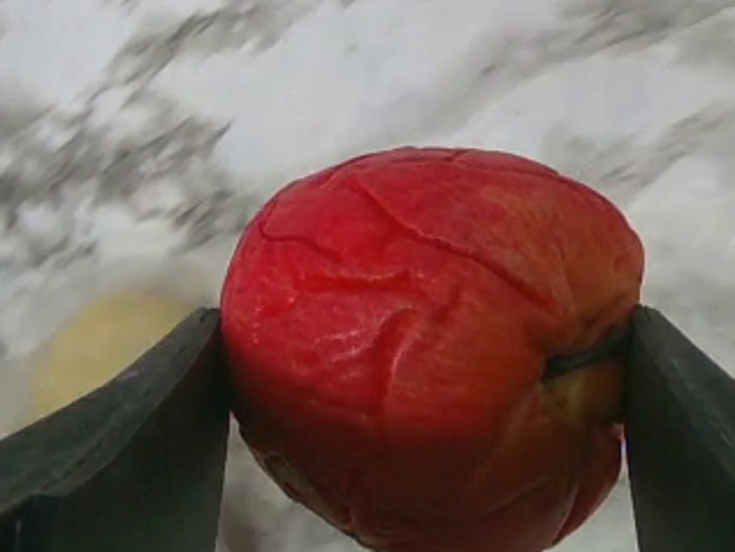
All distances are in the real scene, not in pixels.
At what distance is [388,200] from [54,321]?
1.365ft

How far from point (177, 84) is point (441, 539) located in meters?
0.36

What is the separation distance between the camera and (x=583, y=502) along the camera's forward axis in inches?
5.25

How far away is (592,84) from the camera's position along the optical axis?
0.33 meters

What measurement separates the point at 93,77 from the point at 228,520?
0.767 ft

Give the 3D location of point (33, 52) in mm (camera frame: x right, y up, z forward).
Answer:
(-181, 123, 512)

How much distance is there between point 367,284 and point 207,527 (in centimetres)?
4.1

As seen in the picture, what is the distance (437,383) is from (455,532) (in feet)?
0.08

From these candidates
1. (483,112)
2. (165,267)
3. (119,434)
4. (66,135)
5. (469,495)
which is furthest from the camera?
(66,135)

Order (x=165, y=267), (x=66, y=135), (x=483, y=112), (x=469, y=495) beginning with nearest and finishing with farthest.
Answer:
(x=469, y=495)
(x=483, y=112)
(x=165, y=267)
(x=66, y=135)

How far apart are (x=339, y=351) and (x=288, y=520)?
0.32m

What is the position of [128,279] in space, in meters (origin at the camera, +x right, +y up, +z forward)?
(-0.118, -0.001, 0.472)

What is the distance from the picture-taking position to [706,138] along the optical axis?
30.8cm

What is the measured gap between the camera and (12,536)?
77 mm

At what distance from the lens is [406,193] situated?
12.5 cm

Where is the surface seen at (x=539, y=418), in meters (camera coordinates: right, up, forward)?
(0.023, -0.019, 0.120)

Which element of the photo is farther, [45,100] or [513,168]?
[45,100]

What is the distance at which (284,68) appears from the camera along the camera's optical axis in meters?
0.41

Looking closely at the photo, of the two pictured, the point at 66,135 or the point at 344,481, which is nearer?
the point at 344,481

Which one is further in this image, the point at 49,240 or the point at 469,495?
the point at 49,240

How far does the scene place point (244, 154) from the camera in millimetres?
428

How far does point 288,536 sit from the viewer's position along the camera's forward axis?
41.7 centimetres

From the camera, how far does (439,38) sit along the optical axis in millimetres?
367
